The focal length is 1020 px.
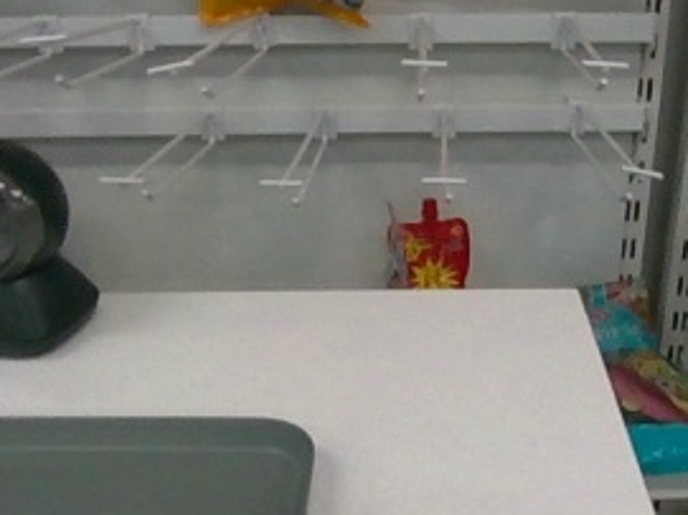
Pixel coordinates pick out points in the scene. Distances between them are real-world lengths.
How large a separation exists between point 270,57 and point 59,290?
0.503 metres

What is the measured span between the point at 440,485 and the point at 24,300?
31.0 cm

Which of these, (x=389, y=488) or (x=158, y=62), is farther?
(x=158, y=62)

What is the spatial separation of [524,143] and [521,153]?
0.041 feet

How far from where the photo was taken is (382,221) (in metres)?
1.209

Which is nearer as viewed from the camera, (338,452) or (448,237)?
(338,452)

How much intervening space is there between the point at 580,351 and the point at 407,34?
1.752ft

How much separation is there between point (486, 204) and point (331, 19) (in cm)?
27.3

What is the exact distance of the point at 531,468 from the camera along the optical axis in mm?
556

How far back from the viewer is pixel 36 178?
67.7cm

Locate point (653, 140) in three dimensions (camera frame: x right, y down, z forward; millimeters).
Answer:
(354, -133, 1158)

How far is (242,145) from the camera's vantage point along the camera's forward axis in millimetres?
1184

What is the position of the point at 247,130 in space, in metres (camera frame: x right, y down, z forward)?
(-0.103, -0.138, 1.164)

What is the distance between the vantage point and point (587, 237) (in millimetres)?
1207

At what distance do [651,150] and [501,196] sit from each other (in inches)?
7.01

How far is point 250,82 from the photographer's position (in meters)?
1.148

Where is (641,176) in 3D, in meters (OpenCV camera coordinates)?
(0.346, -0.095, 1.177)

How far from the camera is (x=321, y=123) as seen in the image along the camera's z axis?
115.6 cm

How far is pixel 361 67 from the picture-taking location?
44.67 inches

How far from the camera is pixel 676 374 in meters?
1.035

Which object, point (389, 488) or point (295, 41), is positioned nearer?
point (389, 488)
